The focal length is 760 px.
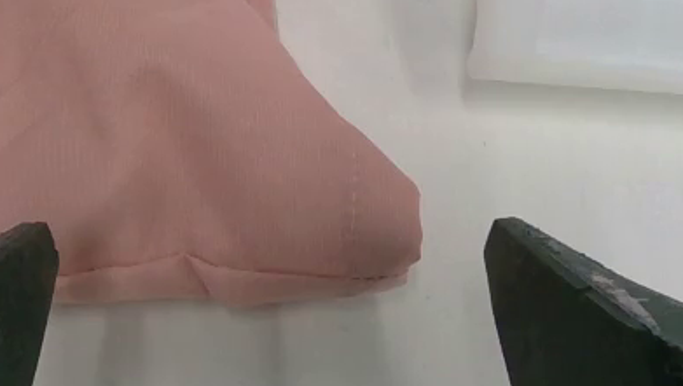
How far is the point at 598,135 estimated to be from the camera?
9.11 inches

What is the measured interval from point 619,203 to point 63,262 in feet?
0.500

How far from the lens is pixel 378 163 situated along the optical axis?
180 millimetres

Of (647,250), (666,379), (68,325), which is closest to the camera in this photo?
(666,379)

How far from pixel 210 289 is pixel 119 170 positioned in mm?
36

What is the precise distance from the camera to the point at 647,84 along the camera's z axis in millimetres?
214

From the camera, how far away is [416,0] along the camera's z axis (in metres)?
0.248

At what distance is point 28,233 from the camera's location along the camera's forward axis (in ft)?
0.438

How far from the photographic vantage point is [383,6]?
246 millimetres

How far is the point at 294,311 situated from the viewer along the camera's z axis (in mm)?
200

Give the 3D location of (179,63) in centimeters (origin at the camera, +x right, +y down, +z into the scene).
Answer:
(-3.8, -3.0, 17.0)

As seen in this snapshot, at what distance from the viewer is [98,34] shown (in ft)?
0.553

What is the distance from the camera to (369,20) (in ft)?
0.798

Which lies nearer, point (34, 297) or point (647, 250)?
point (34, 297)

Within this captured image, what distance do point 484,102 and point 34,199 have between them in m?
0.134

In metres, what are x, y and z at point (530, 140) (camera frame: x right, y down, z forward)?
(0.055, -0.016, 0.229)

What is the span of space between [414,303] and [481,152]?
51mm

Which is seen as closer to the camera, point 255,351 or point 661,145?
point 255,351

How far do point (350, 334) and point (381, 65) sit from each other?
0.280ft

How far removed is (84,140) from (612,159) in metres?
0.150

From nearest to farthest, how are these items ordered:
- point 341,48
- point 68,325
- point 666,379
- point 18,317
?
point 666,379
point 18,317
point 68,325
point 341,48

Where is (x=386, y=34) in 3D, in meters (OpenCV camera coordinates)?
(0.014, -0.051, 0.241)

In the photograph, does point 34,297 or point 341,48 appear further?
point 341,48
